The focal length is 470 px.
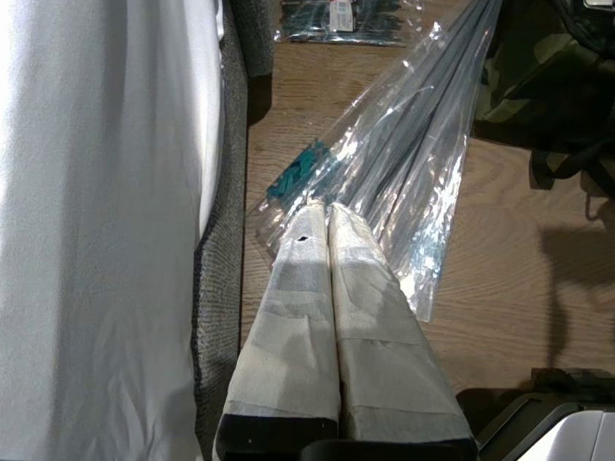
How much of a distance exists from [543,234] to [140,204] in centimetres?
64.1

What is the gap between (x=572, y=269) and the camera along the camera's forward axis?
2.288 feet

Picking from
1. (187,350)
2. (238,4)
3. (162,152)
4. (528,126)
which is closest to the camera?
(162,152)

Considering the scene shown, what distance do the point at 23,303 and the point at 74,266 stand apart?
0.025m

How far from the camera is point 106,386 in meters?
0.192

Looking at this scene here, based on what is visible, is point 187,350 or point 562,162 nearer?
point 187,350

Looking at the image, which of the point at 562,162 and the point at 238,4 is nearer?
the point at 238,4

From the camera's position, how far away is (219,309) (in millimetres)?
395

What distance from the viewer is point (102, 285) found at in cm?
18.4

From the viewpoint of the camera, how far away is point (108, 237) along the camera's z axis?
0.186 meters

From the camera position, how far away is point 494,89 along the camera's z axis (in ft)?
2.095

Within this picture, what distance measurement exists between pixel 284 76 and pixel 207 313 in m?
0.477

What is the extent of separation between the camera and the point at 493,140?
2.343ft

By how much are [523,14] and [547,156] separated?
0.689 feet

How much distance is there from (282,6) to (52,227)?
69.0cm

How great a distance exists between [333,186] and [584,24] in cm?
33.4

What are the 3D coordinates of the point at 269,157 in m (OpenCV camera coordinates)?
(-0.060, -0.110, 0.714)

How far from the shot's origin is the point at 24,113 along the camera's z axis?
14.0 cm

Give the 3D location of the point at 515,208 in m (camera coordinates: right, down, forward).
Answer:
(0.299, -0.032, 0.703)

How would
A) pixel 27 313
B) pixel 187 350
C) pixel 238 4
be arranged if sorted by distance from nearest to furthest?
pixel 27 313, pixel 187 350, pixel 238 4

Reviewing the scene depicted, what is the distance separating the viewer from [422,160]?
68.1cm

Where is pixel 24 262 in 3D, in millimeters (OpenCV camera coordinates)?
(-88, 10, 142)

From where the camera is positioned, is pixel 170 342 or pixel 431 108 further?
pixel 431 108
